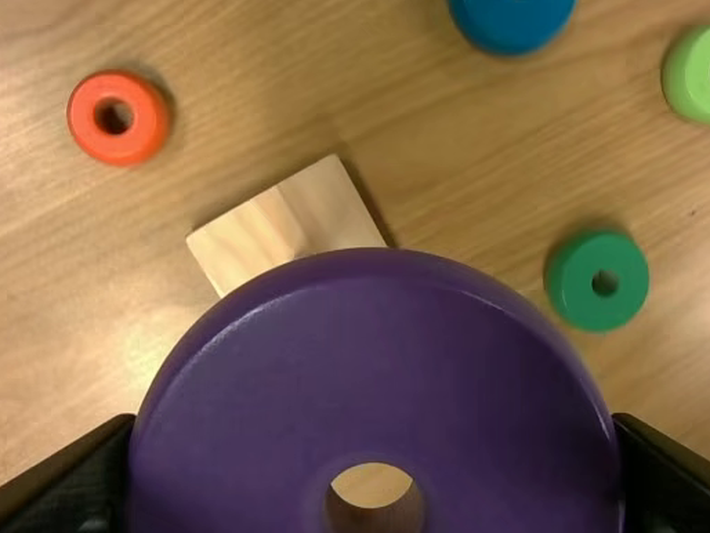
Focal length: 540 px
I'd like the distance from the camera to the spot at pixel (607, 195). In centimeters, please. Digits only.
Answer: 30.8
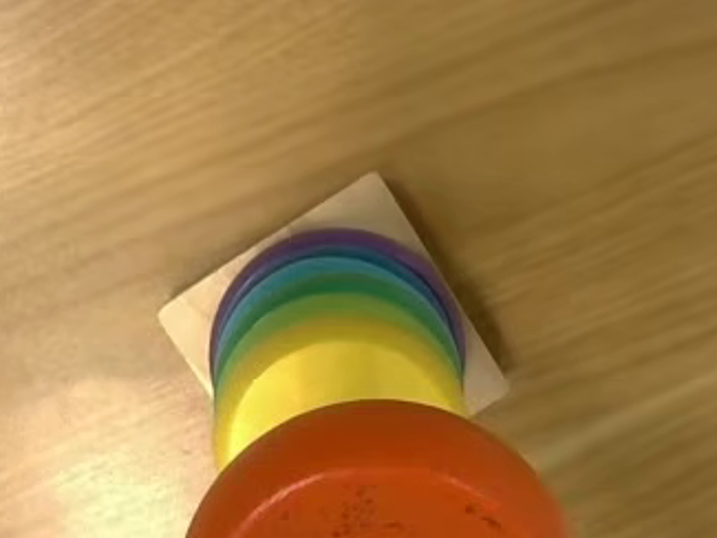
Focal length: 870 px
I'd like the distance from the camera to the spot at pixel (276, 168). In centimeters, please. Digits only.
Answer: 29.3
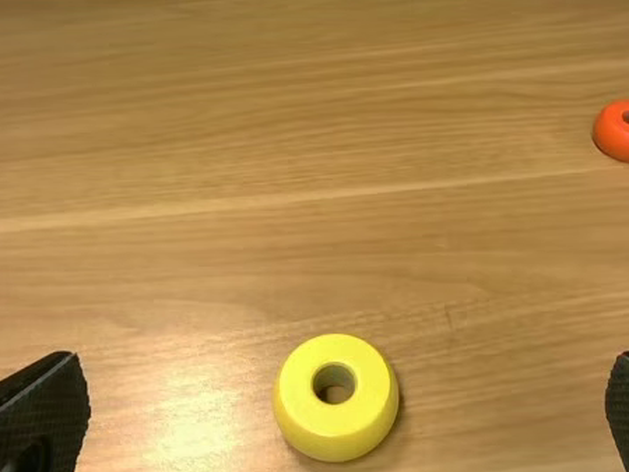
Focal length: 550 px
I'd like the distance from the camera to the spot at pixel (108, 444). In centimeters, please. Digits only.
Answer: 22.2
